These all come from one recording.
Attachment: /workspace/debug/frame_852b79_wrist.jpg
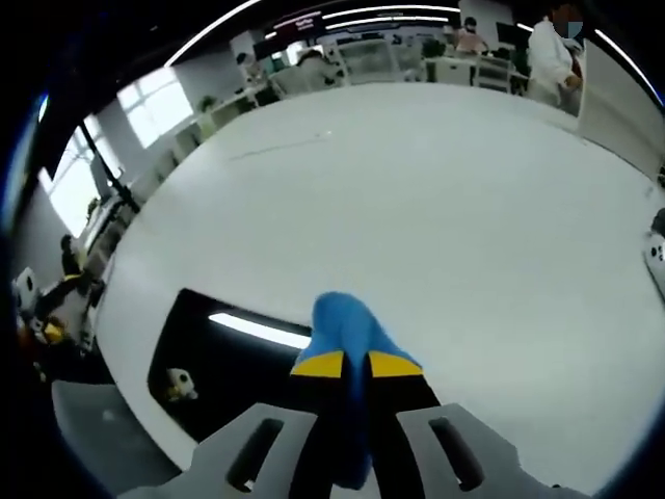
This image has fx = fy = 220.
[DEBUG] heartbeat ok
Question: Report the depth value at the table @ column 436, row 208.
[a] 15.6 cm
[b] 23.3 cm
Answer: b

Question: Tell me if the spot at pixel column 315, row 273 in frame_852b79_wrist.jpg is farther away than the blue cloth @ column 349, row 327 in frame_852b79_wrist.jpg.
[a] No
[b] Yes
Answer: b

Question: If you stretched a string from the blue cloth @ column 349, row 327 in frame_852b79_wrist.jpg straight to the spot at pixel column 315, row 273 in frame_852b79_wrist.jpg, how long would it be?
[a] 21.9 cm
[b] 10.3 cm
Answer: b

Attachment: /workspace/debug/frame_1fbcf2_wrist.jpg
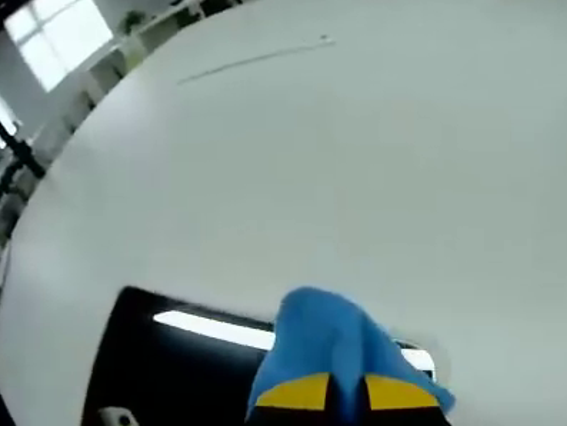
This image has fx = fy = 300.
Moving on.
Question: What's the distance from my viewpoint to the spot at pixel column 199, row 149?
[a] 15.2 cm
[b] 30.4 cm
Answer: b

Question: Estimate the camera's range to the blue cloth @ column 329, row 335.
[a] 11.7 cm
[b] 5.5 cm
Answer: a

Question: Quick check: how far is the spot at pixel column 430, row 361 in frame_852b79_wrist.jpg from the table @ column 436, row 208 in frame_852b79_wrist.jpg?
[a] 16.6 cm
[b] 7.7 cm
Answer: a

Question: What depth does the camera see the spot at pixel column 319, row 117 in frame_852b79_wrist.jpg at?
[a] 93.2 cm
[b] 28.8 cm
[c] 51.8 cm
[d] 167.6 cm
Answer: c

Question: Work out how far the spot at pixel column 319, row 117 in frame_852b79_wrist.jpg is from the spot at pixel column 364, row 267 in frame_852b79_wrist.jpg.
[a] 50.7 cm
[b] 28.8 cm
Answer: a

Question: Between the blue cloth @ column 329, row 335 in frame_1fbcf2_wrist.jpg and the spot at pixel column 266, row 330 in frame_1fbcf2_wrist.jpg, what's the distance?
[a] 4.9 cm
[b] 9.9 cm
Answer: a

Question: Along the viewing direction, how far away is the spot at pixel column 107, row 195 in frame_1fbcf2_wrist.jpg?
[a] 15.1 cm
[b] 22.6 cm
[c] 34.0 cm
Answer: c

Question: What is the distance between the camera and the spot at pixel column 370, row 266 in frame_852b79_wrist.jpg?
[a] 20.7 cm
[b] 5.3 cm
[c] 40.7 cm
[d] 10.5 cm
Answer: a

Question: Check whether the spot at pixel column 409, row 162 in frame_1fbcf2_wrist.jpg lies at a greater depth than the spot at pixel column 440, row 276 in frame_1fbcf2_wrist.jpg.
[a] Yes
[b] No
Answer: a

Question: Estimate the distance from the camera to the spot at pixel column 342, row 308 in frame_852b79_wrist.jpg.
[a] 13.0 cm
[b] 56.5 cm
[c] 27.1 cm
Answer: a

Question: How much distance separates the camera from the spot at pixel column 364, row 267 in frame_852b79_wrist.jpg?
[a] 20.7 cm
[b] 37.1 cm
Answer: a

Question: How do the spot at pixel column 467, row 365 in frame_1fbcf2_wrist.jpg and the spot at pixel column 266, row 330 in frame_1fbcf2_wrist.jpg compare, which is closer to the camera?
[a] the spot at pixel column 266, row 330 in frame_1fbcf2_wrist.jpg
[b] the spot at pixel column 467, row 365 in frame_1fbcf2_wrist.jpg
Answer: b

